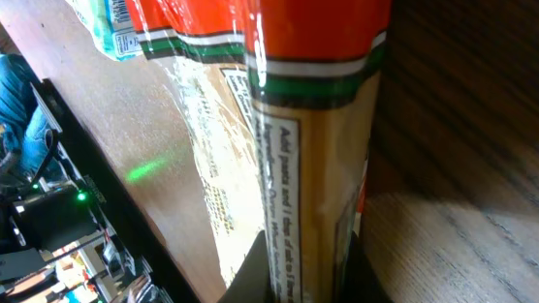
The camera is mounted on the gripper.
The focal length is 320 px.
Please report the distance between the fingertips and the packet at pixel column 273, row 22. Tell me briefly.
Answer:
The distance separating the packet at pixel column 273, row 22 from the fingertips is 7.2 cm.
